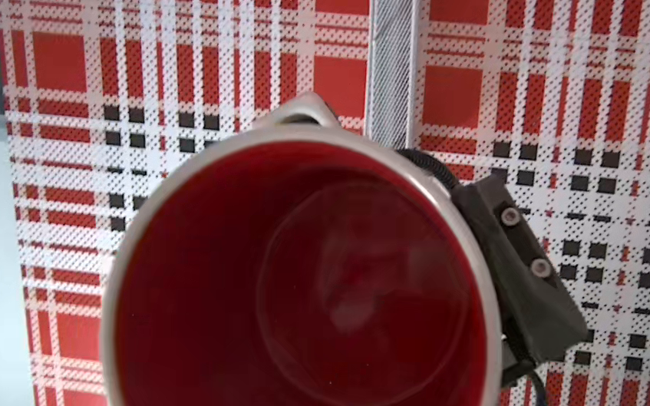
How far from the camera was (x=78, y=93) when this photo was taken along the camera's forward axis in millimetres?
764

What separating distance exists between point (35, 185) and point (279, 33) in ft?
1.309

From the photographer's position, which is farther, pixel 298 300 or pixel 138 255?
pixel 298 300

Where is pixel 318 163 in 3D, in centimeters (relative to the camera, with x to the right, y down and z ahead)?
(0.0, -0.9, 13.2)

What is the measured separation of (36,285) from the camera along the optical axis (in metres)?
0.835

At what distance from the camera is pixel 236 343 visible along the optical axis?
6.06 inches

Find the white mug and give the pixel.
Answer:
(307, 347)

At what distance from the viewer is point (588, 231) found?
602mm

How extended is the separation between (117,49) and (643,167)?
681 mm

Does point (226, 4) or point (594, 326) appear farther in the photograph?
point (226, 4)

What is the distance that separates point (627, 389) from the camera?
61.9cm

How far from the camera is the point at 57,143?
78.6cm

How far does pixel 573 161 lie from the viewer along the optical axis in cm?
59.4

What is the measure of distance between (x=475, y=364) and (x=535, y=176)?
0.551 m

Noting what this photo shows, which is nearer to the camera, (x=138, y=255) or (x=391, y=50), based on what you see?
(x=138, y=255)

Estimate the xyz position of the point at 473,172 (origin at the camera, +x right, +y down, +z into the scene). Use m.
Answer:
(0.192, -0.036, 0.631)

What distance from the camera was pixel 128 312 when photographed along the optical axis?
12.1cm

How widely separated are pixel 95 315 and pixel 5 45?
1.163ft
